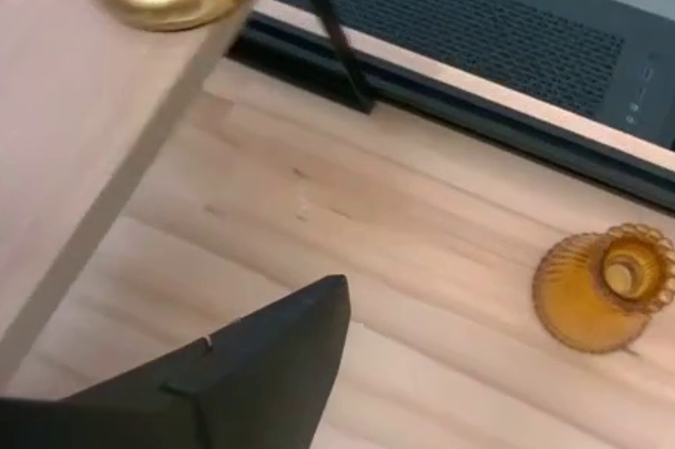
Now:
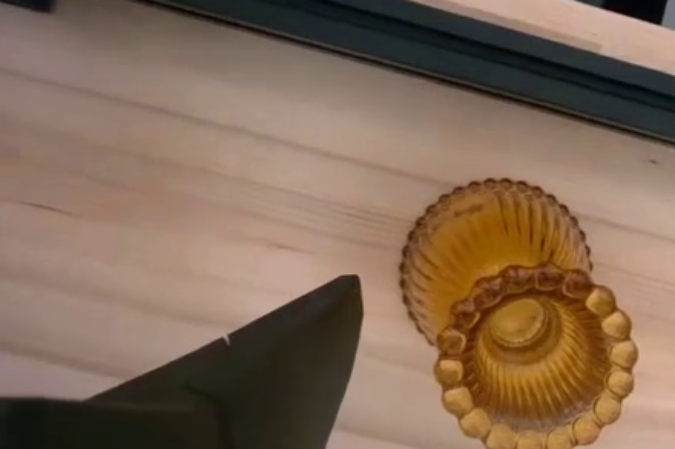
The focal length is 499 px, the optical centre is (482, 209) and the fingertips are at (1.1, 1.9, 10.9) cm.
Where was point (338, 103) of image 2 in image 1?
[515, 180]
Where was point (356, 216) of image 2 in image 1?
[511, 244]
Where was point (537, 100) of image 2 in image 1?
[638, 190]
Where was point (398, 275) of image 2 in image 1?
[531, 282]
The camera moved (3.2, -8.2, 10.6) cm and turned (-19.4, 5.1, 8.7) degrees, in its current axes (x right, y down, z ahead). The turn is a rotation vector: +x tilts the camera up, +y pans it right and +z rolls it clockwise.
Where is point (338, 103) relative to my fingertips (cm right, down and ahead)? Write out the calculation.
Same point in image 1: (515, 180)
Lens distortion: small
Without the rotation = (515, 180) rotated by (19.4, -5.1, -8.7) degrees = (452, -1)
Parallax in x = 452 − 338 = 114 px
Pixels from centre = 452 − 482 = -30 px
Depth = (focal length × move right − pixels from centre × move ahead) / parallax = (499 × 3.2 − (-30) × 10.6) / 114 = (1596.8 − (-318)) / 114 = 1914.8 / 114 = 16.8 cm
Right of the camera = (x − centre x) × depth / focal length = (338 − 482) × 16.8 / 499 = -4.8 cm
Down from the camera = (y − centre y) × depth / focal length = (103 − 209) × 16.8 / 499 = -3.6 cm
From the fingertips = (right, down, depth) − fingertips = (-4.8, -3.6, 16.8) − (1.1, 1.9, 10.9) = (-5.9, -5.5, 5.9) cm
Between the fingers? no
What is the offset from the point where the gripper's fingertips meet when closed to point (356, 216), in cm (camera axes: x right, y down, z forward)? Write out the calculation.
Same point in image 1: (511, 244)
Lens distortion: small
Without the rotation = (511, 244) rotated by (19.4, -5.1, -8.7) degrees = (458, 71)
Parallax in y = 71 − 216 = -145 px
Pixels from centre = 71 − 209 = -138 px
Depth = (focal length × move down − pixels from centre × move ahead) / parallax = (499 × (-8.2) − (-138) × 10.6) / (-145) = (-4091.8 − (-1462.8)) / (-145) = -2629 / (-145) = 18.1 cm
Right of the camera = (x − centre x) × depth / focal length = (356 − 482) × 18.1 / 499 = -4.6 cm
Down from the camera = (y − centre y) × depth / focal length = (216 − 209) × 18.1 / 499 = 0.3 cm
From the fingertips = (right, down, depth) − fingertips = (-4.6, 0.3, 18.1) − (1.1, 1.9, 10.9) = (-5.7, -1.6, 7.2) cm
Between the fingers? no
